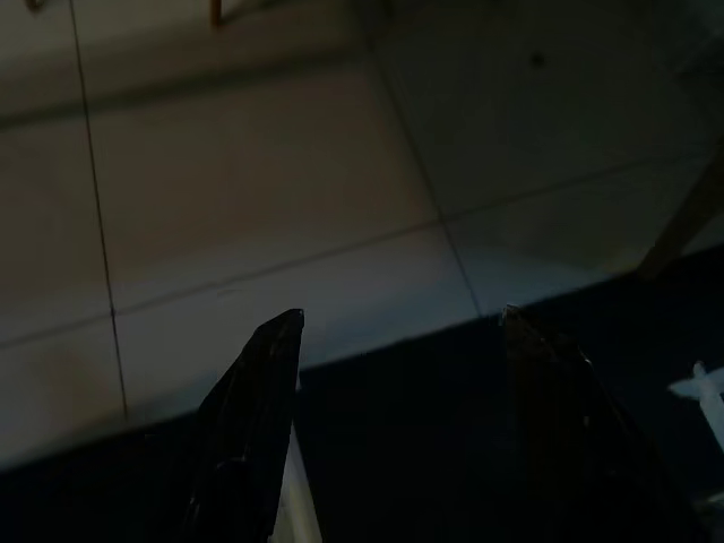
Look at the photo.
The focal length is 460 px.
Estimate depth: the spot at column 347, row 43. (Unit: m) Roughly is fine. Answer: Roughly 0.94 meters.
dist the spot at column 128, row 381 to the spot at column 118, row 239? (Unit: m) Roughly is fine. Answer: I get 0.25 meters.
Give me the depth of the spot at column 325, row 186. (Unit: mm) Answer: Depth: 841 millimeters.
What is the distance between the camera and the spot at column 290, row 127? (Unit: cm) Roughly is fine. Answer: Close to 87 centimeters.
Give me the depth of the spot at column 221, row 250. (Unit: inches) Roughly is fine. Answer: Roughly 32 inches from the viewpoint.
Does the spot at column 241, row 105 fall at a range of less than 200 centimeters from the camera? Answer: Yes.
